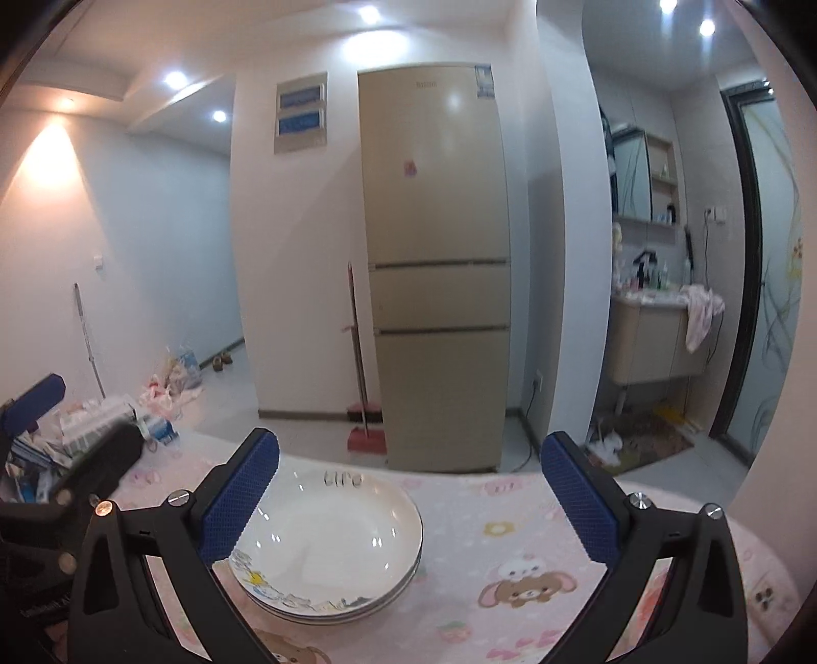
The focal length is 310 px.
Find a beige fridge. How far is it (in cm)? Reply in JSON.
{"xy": [435, 194], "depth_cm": 101.0}
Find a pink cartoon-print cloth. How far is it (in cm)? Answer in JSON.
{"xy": [506, 575], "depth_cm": 23.7}
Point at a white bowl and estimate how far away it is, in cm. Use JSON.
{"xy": [330, 545], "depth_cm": 28.3}
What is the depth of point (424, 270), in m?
1.09
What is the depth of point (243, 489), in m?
0.08
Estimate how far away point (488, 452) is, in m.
1.30
